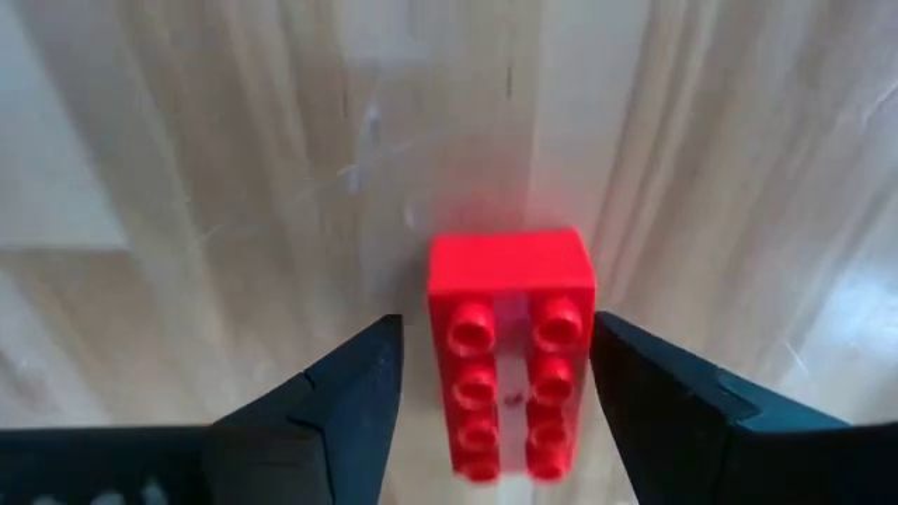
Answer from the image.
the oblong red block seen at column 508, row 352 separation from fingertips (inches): 0.6
